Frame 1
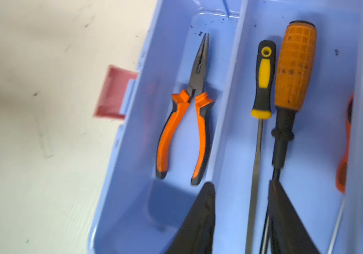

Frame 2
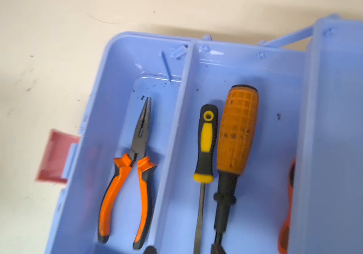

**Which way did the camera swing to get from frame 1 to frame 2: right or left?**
right

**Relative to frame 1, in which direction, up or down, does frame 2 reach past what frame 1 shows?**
up

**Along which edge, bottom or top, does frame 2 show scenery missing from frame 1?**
top

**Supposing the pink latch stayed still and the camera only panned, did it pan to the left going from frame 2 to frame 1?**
yes

